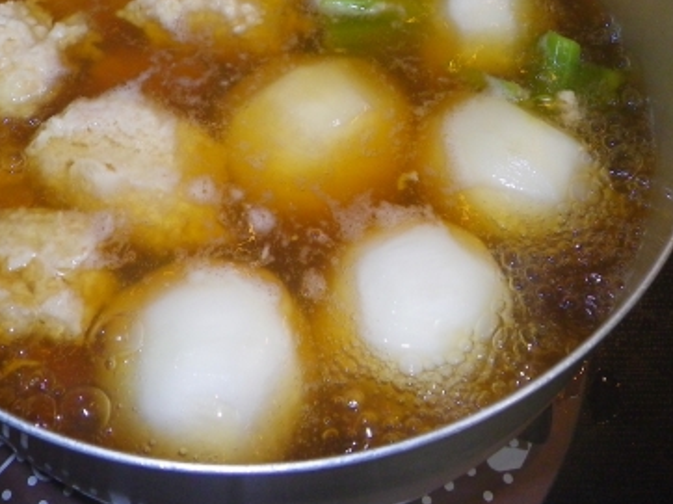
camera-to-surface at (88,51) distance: 29.9 cm
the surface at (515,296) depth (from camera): 26.5 cm
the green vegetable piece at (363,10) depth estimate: 30.3 cm
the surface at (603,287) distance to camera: 26.7 cm
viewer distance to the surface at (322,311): 26.4 cm
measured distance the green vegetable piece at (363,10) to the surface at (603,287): 8.8 cm
